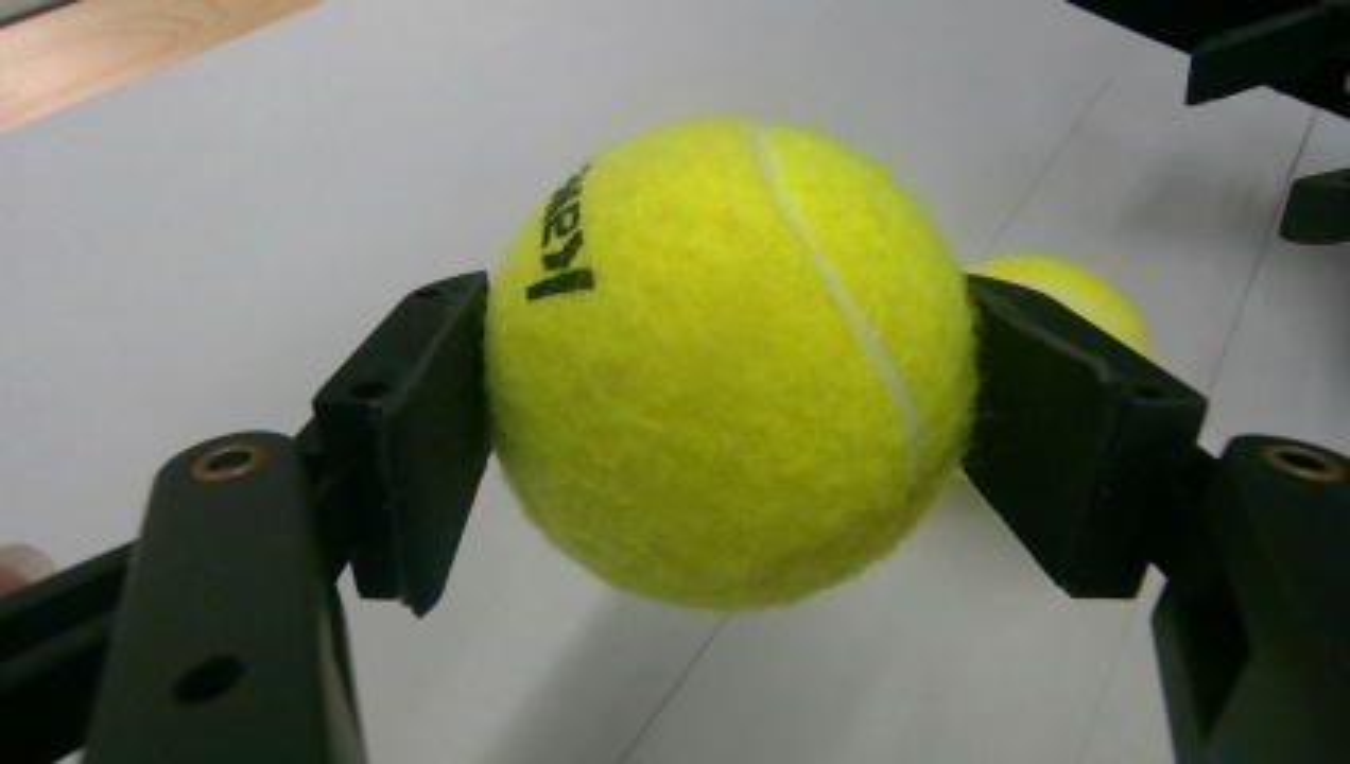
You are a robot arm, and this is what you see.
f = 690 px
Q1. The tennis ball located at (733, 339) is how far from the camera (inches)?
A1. Looks like 3.0 inches.

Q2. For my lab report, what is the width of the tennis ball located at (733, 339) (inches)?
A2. Around 2.5 inches across.

